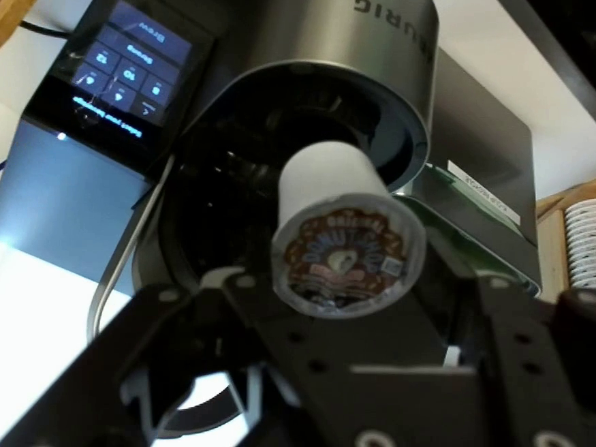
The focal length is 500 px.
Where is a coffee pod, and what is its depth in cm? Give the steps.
Pixel: (349, 240)
Opposite edges: (279, 224), (425, 241)
Size in the image = √((425 − 279)² + (241 − 224)²) = 147 px
True size ≈ 4.3 cm
Distance from the camera = focal length × true size / size in the image = 500 × 4.3 / 147 = 14.6 cm
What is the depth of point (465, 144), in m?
0.518
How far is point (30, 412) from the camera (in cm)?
8.2
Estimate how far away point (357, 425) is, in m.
0.072
